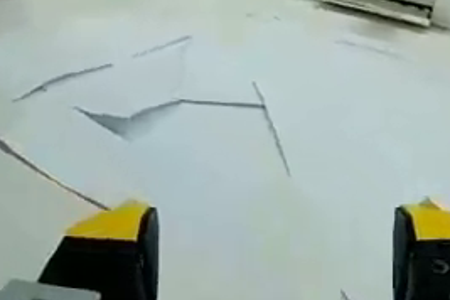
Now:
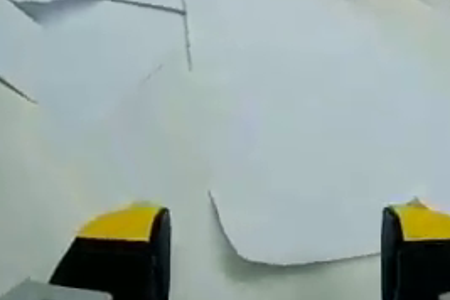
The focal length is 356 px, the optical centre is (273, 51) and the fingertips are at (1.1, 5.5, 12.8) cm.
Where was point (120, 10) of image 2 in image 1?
[201, 113]
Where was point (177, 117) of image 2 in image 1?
[290, 222]
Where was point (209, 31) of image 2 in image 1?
[289, 120]
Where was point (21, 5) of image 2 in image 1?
[96, 118]
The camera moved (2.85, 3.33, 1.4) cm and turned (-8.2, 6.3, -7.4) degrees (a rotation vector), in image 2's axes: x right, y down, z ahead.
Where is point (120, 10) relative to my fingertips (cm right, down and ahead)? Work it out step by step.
In image 1: (201, 113)
Lens distortion: too large to triangulate
Estimated depth ≈ 27.0 cm
Right of the camera ≈ -12.4 cm
Down from the camera ≈ -3.3 cm
Offset = (right, down, depth) − fingertips = (-12.4, -3.3, 27.0) − (1.1, 5.5, 12.8) = (-13.5, -8.8, 14.2) cm
If I closed now, would that point be between the fingertips? no
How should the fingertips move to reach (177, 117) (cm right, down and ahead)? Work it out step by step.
In image 1: (290, 222)
Lens distortion: large, but it has little effect on this depth
Corrected for the turn = (290, 222) rotated by (8.2, -6.3, 7.4) degrees = (233, 162)
Parallax in x = 233 − 177 = 56 px
Pixels from centre = 233 − 273 = -40 px
Depth = (focal length × move right − pixels from centre × move ahead) / parallax = (356 × 2.85 − (-40) × 1.4) / 56 = (1014.6 − (-56)) / 56 = 1070.6 / 56 = 19.1 cm
Right of the camera ≈ -5.3 cm
Down from the camera ≈ 3.7 cm
Offset = (right, down, depth) − fingertips = (-5.3, 3.7, 19.1) − (1.1, 5.5, 12.8) = (-6.4, -1.8, 6.3) cm
If I closed now, would that point be between the fingertips? no
